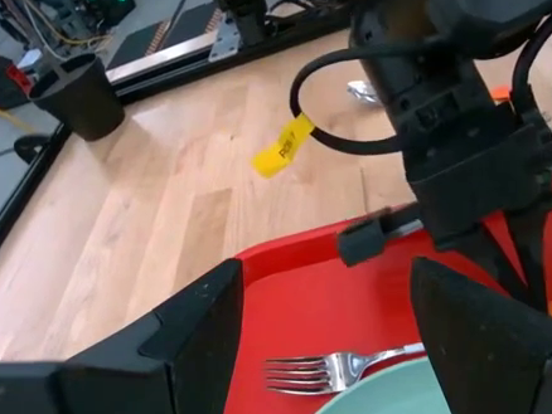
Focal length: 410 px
How far forward is the smooth mint plate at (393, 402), measured from the fingertips along where the gripper points? Use millimetres. Tell me briefly. 83 mm ahead.
Determine how far the end effector tips are from the fork at (306, 375). Use millimetres. Tell me briefly. About 195 mm.
What translation, sideways and vertical only, points the jaws at the smooth mint plate? Use millimetres. Answer in a sentence. I'd say 49 mm right and 126 mm down.
